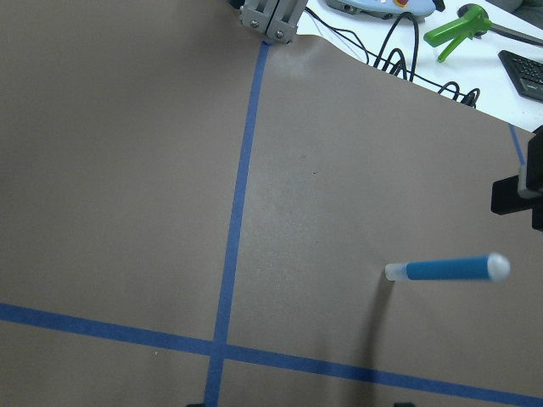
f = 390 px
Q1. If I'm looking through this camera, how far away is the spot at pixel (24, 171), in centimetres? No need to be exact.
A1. That's 29 cm.

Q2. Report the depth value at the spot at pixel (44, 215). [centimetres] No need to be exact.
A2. I'd say 28 cm.

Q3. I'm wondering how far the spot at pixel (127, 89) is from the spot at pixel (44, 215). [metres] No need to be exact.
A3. Estimated: 0.15 m.

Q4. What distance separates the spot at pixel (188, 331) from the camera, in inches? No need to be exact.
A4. It's roughly 11 in from the lens.

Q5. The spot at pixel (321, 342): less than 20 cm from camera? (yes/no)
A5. No

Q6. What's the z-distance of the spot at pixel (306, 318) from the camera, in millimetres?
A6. 317 mm.

